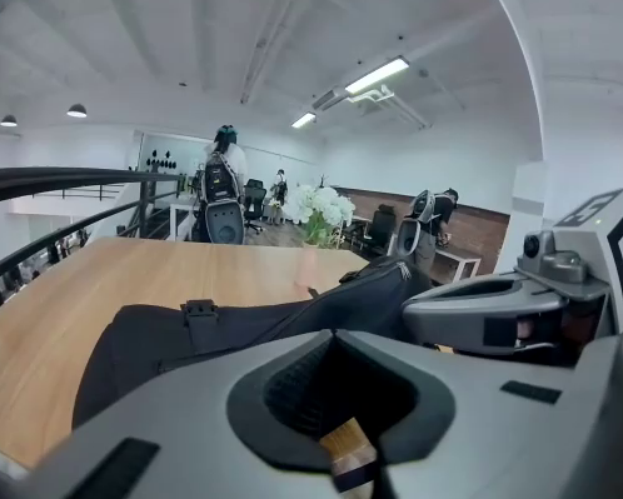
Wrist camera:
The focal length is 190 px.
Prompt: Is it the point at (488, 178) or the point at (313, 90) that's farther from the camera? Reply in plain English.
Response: Between the point at (488, 178) and the point at (313, 90), the object deeper in the scene is the point at (313, 90).

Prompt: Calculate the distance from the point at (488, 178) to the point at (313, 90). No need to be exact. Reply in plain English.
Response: The vector from the point at (488, 178) to the point at (313, 90) has a length of 3.9 m.

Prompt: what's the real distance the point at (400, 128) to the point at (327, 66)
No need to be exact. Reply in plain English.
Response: Measured point to point, the point at (400, 128) and the point at (327, 66) are 1.8 m apart.

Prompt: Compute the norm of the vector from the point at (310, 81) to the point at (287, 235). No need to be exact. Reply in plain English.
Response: Measured point to point, the point at (310, 81) and the point at (287, 235) are 3.4 m apart.

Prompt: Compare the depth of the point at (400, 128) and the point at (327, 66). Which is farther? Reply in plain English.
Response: Between the point at (400, 128) and the point at (327, 66), the more distant from the lens is the point at (400, 128).

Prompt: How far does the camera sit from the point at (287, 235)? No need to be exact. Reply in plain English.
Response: Relative to the camera, the point at (287, 235) sits at a depth of 4.4 m.

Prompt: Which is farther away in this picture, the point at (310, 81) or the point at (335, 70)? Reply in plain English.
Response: Of the two, the point at (310, 81) and the point at (335, 70), the farther is the point at (310, 81).

